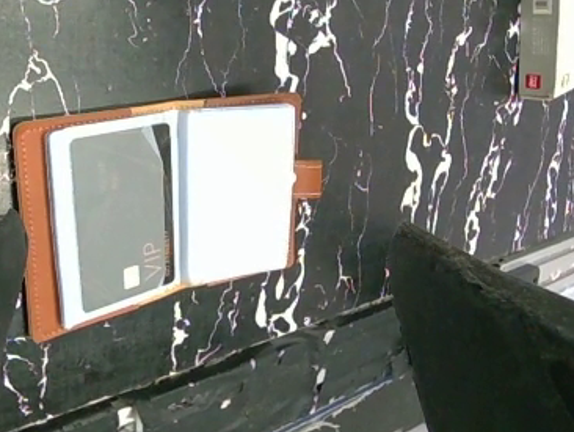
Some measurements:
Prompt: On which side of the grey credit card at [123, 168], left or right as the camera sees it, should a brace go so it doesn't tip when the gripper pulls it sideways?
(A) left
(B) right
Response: (B) right

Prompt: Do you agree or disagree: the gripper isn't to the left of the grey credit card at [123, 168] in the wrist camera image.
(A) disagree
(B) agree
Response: (B) agree

